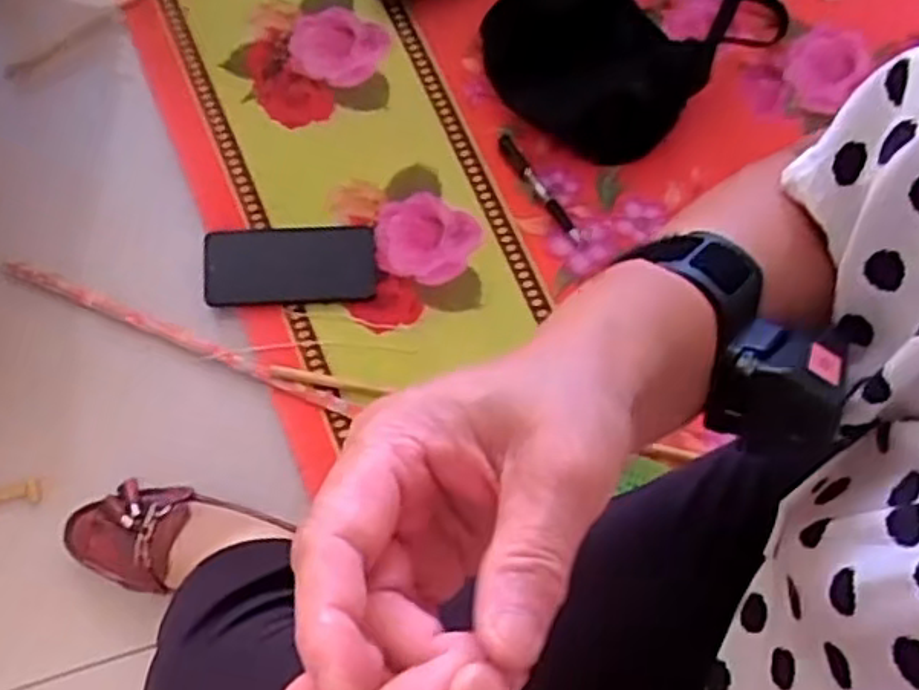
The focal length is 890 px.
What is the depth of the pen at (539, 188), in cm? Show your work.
Edges: (498, 135), (575, 241)
Actual size across the view ≈ 12.5 cm
Size in the image = √((575 − 498)² + (241 − 135)²) = 131 px
Distance = focal length × actual size / size in the image = 890 × 12.5 / 131 = 84.9 cm
